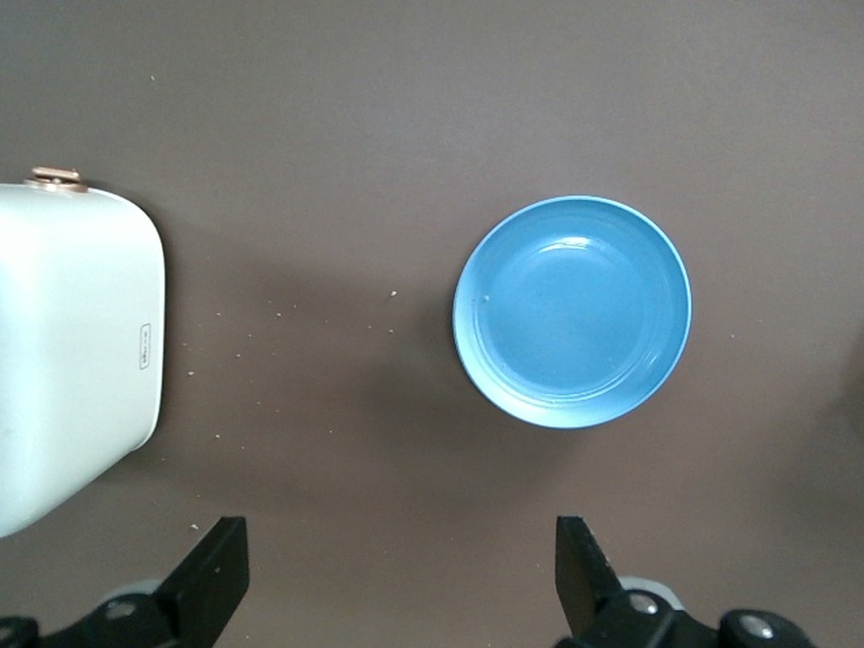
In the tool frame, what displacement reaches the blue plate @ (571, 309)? 0.127 metres to the right; 0.054 metres up; 0.294 metres forward.
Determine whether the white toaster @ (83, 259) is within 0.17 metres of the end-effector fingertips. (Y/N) N.
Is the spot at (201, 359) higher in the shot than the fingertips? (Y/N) Y.
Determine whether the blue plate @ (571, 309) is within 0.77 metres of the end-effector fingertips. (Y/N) Y.
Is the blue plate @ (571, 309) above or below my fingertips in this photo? Above.
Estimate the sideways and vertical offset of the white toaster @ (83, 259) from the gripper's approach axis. 0.221 metres to the left; 0.092 metres up.
